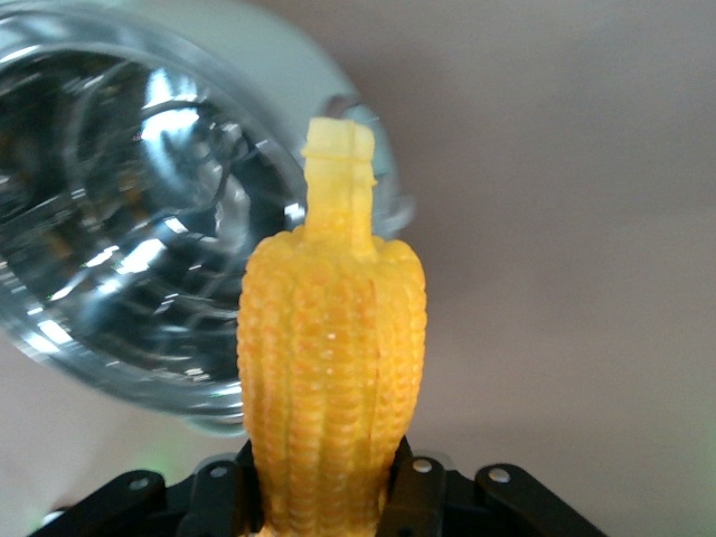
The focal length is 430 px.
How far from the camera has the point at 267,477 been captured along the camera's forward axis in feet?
0.391

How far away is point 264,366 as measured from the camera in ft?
0.367

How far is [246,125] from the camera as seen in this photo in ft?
0.638

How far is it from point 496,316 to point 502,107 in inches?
6.83

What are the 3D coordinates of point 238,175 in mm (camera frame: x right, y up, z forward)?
(-80, 63, 284)

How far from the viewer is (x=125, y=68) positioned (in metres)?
0.233

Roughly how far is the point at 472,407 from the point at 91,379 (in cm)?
33.8

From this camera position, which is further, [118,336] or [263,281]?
[118,336]

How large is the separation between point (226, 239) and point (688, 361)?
394 millimetres

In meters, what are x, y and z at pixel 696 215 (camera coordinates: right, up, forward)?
(0.235, 0.038, 0.300)

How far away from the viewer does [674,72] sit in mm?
258

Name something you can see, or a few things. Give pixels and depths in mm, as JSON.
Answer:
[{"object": "pot", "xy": [124, 224], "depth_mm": 307}, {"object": "corn", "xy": [332, 370], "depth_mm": 107}]

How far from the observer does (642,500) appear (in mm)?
474

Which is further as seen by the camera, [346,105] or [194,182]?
[194,182]

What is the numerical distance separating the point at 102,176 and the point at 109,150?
20 mm

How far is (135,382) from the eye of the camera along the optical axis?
287mm

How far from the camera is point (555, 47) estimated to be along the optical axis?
26.1 cm

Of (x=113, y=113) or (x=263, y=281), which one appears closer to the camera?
(x=263, y=281)
